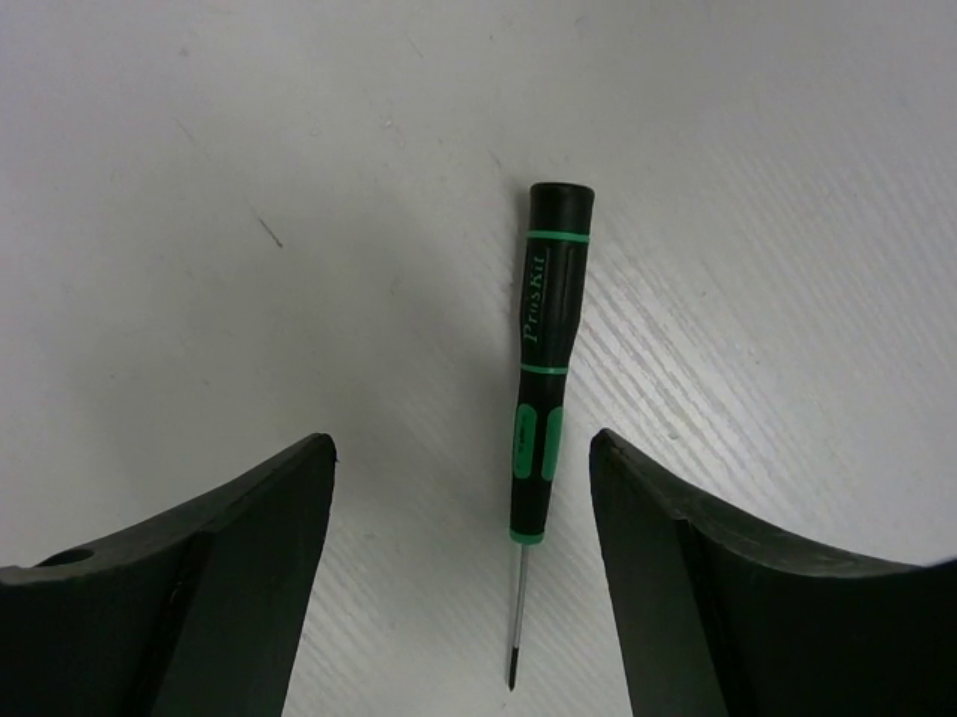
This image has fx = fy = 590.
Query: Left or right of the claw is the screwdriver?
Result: Right
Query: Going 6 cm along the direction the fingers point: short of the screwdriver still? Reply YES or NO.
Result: NO
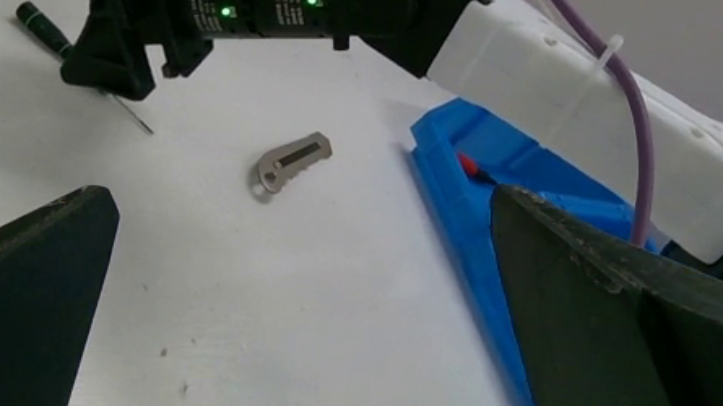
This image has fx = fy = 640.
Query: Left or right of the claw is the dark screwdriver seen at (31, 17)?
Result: Left
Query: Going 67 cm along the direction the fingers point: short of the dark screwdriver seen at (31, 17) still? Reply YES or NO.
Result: NO
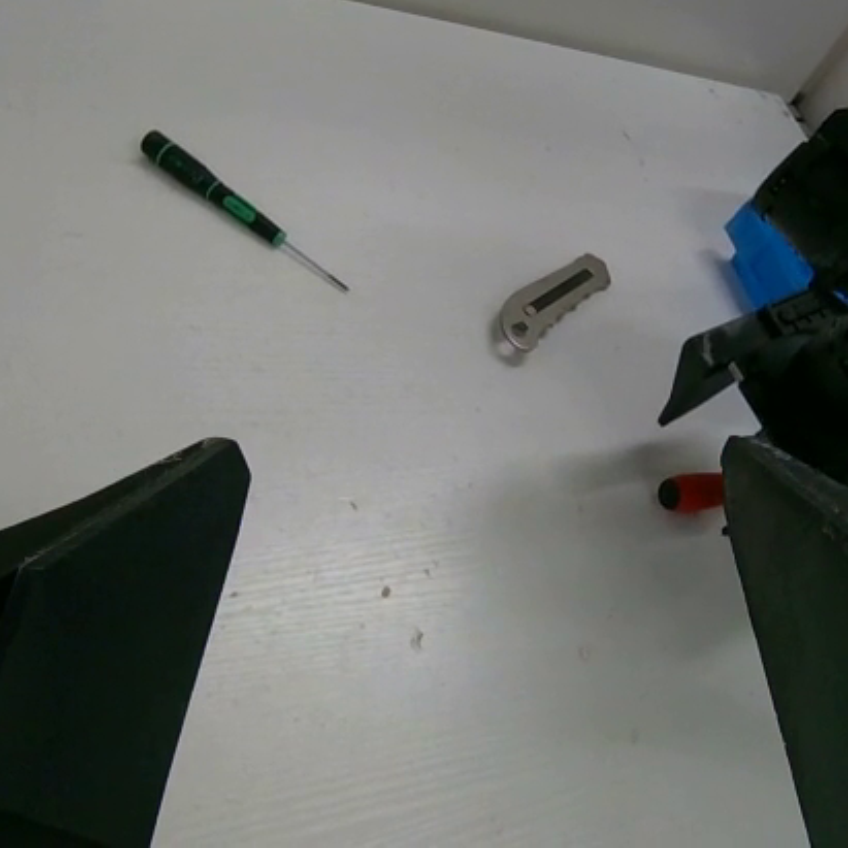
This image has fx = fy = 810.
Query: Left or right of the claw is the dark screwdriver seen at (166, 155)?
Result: Left
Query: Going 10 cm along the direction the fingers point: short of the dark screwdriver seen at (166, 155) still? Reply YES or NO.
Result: YES
